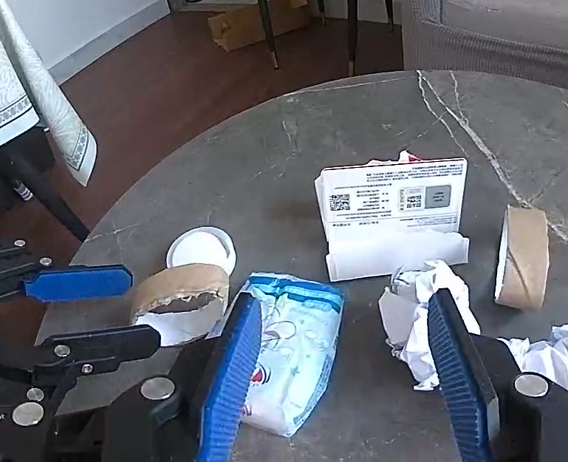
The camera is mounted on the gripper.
How far into the scene is the torn white carton seen at (393, 213), counting from the camera? -> 0.237 meters
How far into the scene is the white lid seen at (201, 250), counting from the camera? -> 0.254 meters
How far into the scene is the blue-white tissue pack seen at (297, 350), counting from the camera? -> 0.195 meters
How far into the scene is the surface at (424, 322), counting from the camera? -> 0.166 meters
